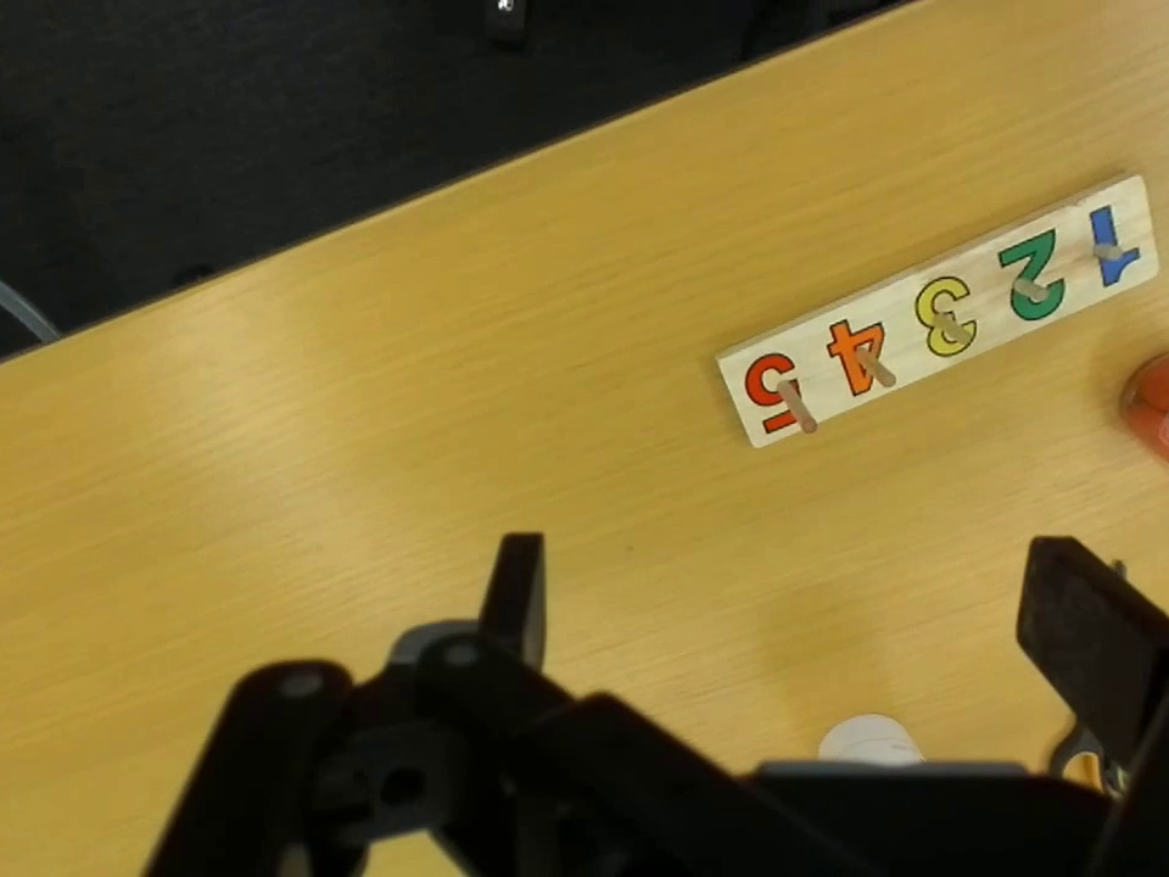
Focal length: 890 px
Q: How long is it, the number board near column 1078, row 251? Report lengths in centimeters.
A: 21.6
